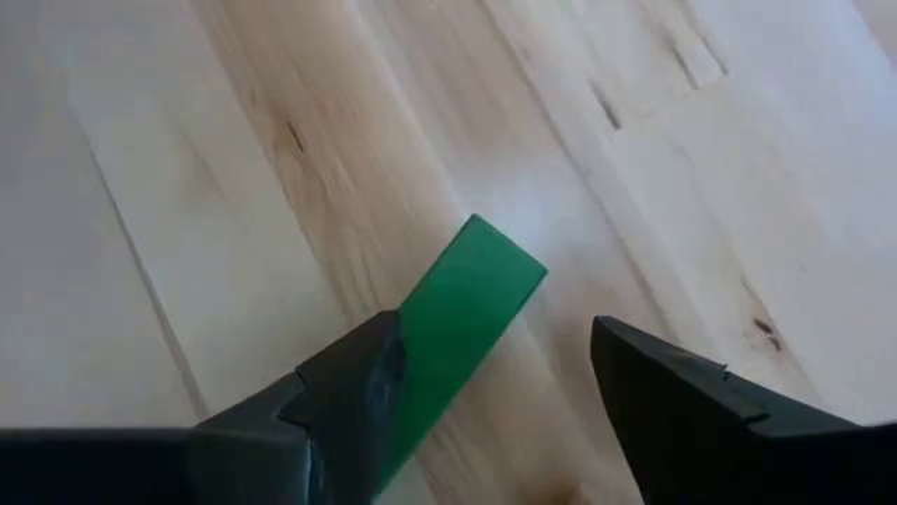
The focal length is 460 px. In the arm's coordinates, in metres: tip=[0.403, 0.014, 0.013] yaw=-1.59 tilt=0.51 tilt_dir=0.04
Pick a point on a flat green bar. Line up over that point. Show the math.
Flat green bar: pixel (456, 316)
Spot straight below the gripper: (502, 331)
Offset right in the image ≈ -0.012 m
Offset up in the image ≈ 0.004 m
Image right, in the arm's axes = (cos(yaw), sin(yaw)) = (cos(-1.59), sin(-1.59)) = (-0.019, -1.000)
Image up, in the arm's axes = (-sin(yaw), cos(yaw)) = (1.000, -0.019)
Move = offset right × image right + offset up × image up = -0.012 × (-0.019, -1.000) + 0.004 × (1.000, -0.019) = (0.004, 0.012) m
New position = tip + move = (0.403, 0.014) + (0.004, 0.012) = (0.407, 0.026) m
Length of the move = √(0.004² + 0.012²) = 0.013 m
Already lined up (within 0.02 m)? 0.013 < 0.02, so yes
